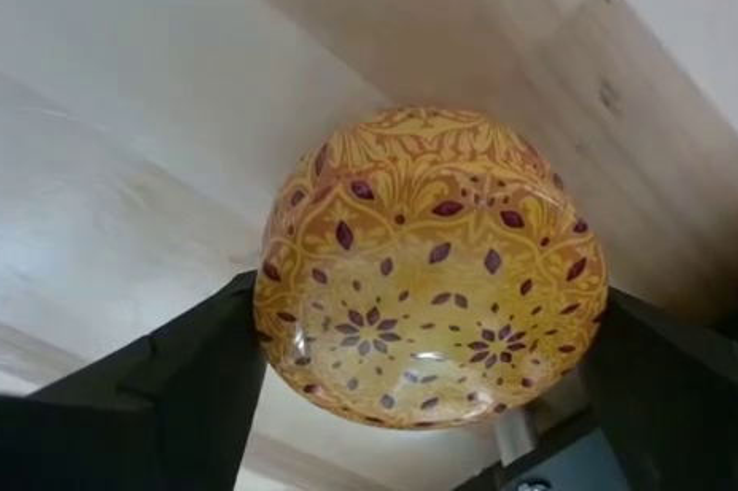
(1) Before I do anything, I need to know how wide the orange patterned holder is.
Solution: 2.3 inches
